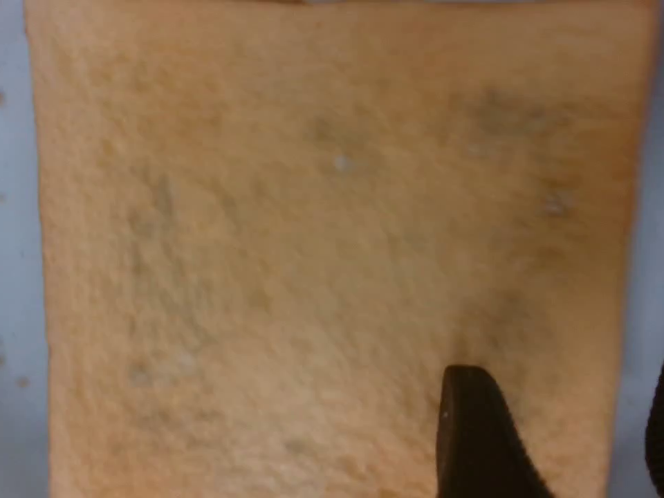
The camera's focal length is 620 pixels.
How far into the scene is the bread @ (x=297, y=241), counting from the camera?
4.6 in.
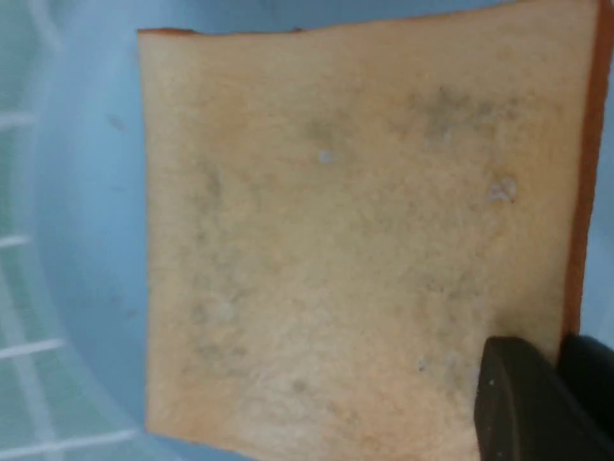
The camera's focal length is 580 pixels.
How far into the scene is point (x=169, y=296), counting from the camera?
5.3 in.
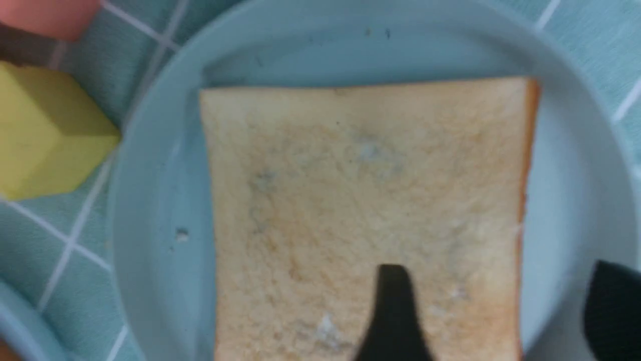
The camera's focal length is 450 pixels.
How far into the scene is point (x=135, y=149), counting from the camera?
6.9 in.
